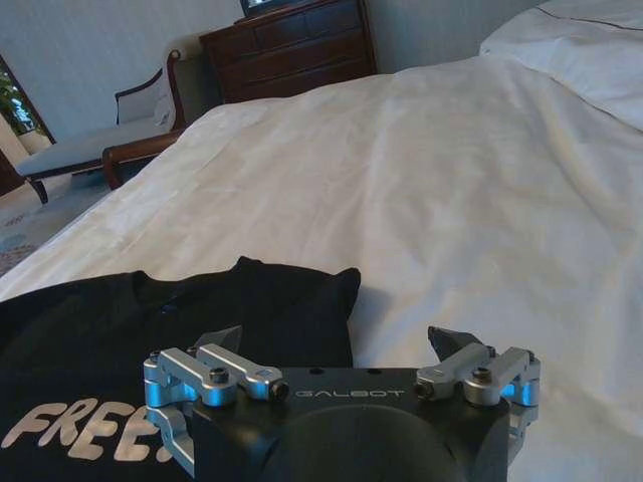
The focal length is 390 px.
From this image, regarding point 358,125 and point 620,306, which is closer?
point 620,306

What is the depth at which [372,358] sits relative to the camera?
0.343 meters

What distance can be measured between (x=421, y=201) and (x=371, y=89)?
723 mm

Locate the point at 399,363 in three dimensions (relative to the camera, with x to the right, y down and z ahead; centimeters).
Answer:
(6.9, 10.0, 33.0)

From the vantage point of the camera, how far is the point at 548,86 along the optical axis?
0.736 meters

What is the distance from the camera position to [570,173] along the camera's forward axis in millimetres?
490

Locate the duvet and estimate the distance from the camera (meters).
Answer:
(452, 201), 0.495 meters

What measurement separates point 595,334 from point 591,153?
31.6cm

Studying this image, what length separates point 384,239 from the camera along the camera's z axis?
0.474 m

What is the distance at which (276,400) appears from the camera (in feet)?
0.410

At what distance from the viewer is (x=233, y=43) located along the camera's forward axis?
2681mm

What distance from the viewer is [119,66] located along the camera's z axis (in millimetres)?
3368

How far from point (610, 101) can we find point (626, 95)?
27 mm

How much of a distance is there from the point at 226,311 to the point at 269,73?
2660 mm

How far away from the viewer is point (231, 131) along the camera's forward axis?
110.0cm

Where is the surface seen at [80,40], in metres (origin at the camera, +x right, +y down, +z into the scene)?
(-1.997, -1.728, 3.293)

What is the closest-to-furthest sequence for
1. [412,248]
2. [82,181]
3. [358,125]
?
1. [412,248]
2. [358,125]
3. [82,181]

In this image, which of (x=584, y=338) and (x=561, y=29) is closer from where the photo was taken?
(x=584, y=338)
